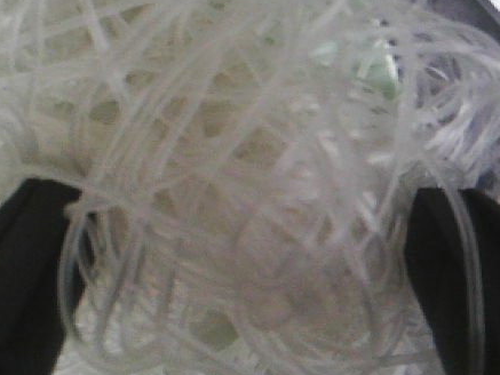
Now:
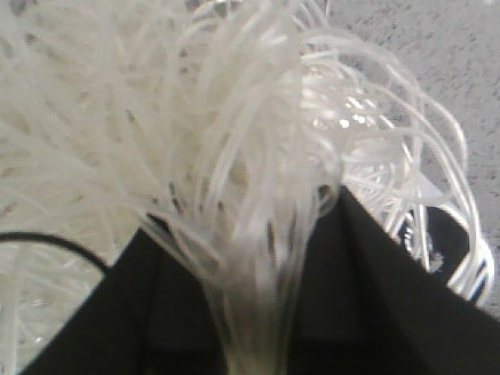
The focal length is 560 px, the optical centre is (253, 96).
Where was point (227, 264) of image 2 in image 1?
moved
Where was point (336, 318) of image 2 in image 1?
on the gripper
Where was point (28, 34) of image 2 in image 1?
out of view
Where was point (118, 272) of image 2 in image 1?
on the gripper
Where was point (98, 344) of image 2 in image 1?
on the gripper
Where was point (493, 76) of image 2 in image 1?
out of view
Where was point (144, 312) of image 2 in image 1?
on the gripper
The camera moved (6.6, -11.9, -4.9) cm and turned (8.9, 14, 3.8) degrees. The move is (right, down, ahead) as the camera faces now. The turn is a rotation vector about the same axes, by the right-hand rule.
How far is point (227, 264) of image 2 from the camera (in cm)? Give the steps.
Match in image 1: it moved, so can't triangulate
Depth ≈ 9.1 cm
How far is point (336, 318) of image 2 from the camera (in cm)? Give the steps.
Match in image 1: it moves with the camera, so can't triangulate
Depth ≈ 8.0 cm
